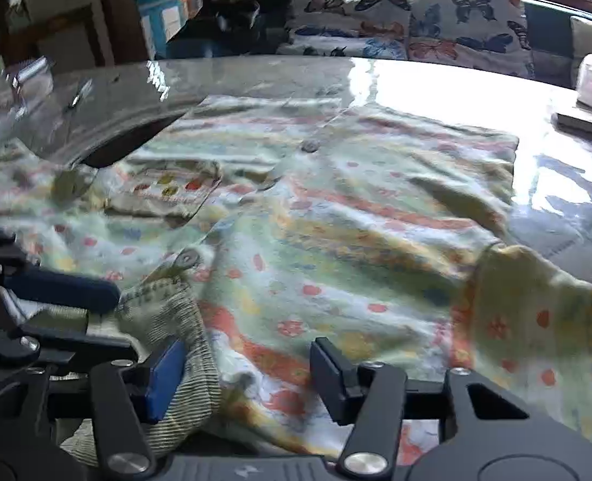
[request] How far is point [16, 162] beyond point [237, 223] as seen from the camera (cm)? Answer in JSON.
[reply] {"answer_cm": 14.4}
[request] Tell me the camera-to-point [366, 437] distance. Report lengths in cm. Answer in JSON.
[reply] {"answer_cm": 6.5}
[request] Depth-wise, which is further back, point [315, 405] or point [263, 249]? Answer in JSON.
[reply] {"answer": "point [263, 249]"}
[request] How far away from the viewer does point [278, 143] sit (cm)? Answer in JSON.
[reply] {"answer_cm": 35.6}
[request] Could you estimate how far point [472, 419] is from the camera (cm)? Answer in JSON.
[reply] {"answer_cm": 6.6}
